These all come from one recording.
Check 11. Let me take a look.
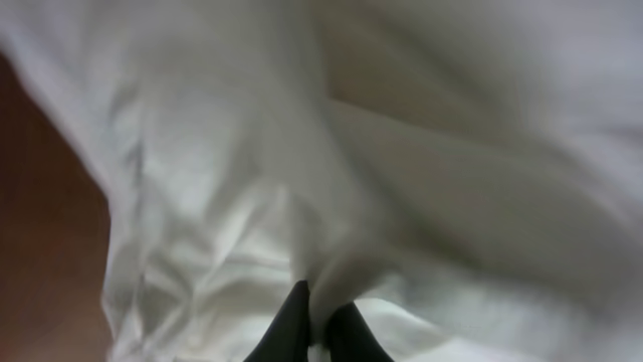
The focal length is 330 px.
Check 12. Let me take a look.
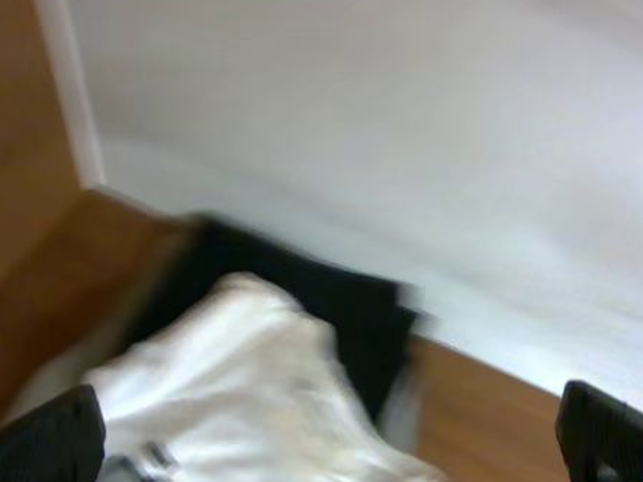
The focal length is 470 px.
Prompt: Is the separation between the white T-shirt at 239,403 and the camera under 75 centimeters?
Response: yes

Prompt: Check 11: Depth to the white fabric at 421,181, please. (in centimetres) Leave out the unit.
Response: 11.4

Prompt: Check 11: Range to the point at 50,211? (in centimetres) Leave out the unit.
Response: 20.6

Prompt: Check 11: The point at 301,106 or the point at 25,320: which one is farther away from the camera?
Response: point at 25,320

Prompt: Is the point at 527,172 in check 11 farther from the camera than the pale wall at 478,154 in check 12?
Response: no

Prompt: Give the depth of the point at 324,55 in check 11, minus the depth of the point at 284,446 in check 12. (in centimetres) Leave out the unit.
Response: -25.5

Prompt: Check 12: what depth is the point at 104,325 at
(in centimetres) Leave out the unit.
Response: 41.6

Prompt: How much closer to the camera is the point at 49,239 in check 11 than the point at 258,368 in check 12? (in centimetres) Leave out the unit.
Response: 17.5

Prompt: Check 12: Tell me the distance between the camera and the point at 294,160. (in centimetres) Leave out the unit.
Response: 39.9

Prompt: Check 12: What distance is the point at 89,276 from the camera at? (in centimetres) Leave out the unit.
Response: 47.8

